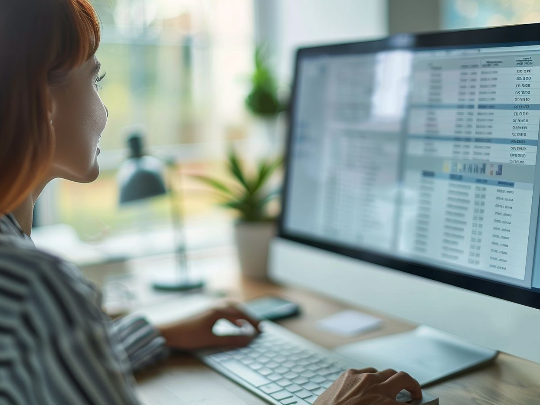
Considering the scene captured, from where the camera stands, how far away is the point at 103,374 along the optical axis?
510mm

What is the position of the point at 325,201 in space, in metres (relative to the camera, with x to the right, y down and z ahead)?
(0.11, 0.00, 1.10)

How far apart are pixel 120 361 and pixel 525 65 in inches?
24.8

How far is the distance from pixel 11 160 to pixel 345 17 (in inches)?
64.0

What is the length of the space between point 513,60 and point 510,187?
0.17 metres

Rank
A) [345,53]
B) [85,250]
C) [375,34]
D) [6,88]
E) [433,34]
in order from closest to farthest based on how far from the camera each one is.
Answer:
1. [6,88]
2. [433,34]
3. [345,53]
4. [85,250]
5. [375,34]

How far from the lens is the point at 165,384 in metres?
0.87

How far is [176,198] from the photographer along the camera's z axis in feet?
5.50

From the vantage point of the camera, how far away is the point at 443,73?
88 centimetres

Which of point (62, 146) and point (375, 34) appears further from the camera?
point (375, 34)

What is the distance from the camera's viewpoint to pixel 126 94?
2.22 m

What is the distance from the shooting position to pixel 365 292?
1003 millimetres

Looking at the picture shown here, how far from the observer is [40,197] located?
6.03 ft

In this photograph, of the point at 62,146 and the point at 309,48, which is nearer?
the point at 62,146

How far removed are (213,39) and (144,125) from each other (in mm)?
444

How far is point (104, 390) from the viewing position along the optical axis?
51 centimetres

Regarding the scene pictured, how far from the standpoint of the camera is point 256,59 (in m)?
2.03

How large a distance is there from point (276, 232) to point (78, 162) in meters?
0.55

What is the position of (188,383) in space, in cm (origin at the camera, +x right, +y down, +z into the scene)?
(-12, 28, 87)

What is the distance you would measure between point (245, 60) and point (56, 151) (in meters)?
1.70

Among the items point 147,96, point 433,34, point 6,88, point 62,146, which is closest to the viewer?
point 6,88

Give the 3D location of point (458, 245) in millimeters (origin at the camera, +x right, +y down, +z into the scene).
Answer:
(278, 64, 854)

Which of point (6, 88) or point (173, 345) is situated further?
point (173, 345)
